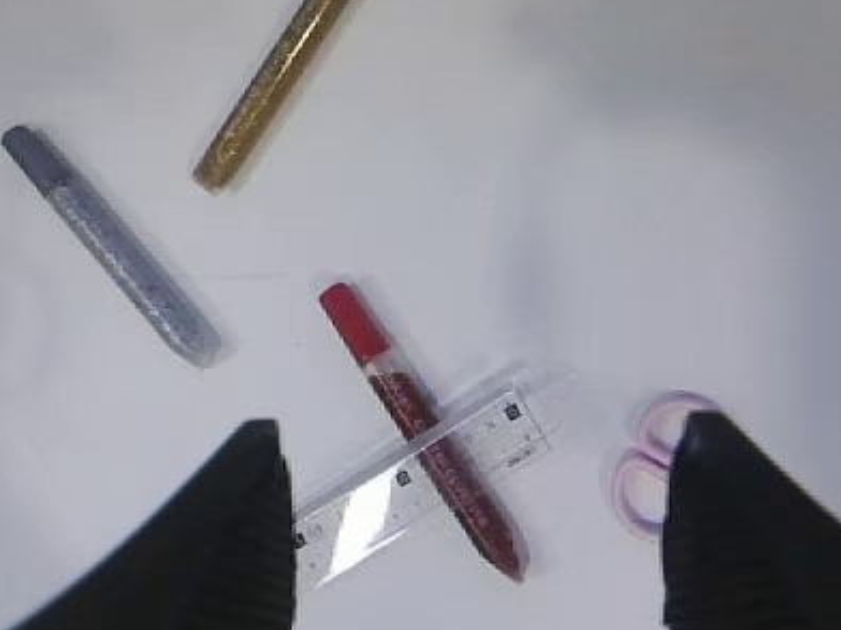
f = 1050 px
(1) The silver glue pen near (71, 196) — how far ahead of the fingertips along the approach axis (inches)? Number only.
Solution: 12.0
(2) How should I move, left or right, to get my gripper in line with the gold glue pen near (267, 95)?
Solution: left
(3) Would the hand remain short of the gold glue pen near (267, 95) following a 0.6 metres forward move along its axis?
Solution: no
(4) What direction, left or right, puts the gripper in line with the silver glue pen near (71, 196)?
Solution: left
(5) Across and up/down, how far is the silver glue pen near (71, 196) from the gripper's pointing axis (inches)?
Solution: 6.3 left and 3.8 down
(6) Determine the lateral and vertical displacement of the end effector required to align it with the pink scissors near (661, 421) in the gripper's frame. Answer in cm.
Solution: 7.3 right and 15.1 down
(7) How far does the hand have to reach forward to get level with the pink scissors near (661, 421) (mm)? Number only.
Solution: 219
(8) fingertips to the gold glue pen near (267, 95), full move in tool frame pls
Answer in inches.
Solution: 3.0 left, 2.1 down and 12.0 forward
